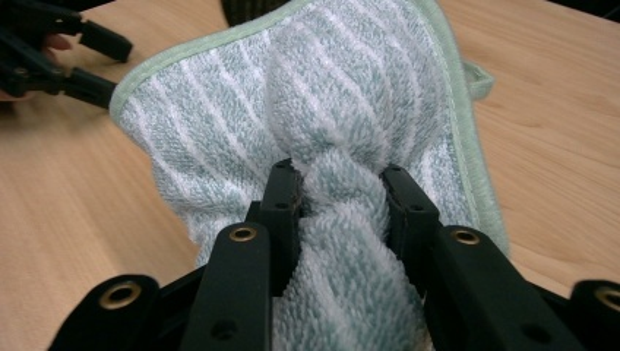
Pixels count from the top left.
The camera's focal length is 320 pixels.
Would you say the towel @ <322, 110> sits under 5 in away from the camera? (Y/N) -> Y
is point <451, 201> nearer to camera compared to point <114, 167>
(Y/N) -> Y
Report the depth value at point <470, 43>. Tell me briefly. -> Estimated at 13.0 in.
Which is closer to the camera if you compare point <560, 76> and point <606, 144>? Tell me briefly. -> Should be point <606, 144>.
